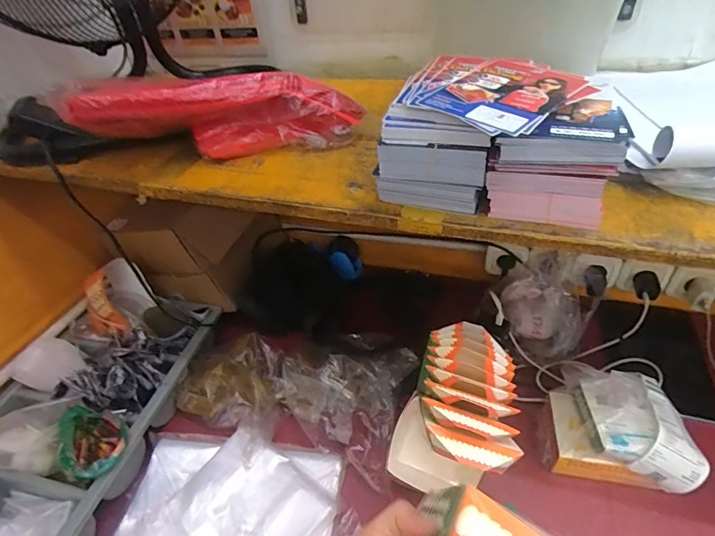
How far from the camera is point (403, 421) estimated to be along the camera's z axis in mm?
572

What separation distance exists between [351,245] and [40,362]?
64.8 centimetres

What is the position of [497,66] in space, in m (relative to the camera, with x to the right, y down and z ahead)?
(0.149, -0.214, 0.441)

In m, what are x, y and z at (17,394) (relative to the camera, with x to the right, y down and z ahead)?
(-0.606, 0.226, 0.743)

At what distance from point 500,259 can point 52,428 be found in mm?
836

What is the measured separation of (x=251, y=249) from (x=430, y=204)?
53.1cm

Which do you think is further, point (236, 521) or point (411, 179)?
point (236, 521)

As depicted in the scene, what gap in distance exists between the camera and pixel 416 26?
74.0 cm

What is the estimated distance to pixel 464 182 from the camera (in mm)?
418

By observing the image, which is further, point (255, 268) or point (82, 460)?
point (255, 268)

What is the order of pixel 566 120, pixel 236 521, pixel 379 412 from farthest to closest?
pixel 379 412, pixel 236 521, pixel 566 120

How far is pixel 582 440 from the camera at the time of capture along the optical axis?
61.4 cm

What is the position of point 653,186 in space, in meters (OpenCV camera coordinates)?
(0.312, -0.086, 0.439)

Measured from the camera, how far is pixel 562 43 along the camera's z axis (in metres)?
0.517

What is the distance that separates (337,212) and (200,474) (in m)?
0.480

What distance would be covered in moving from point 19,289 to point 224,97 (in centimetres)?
57.0

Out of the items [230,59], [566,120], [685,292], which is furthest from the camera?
[230,59]

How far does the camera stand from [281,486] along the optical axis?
633 millimetres

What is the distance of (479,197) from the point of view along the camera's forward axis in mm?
425

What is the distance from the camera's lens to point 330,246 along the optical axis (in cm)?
98.7

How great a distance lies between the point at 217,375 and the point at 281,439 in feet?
0.526

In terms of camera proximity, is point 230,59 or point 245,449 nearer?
point 245,449

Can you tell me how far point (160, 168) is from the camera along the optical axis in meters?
0.593
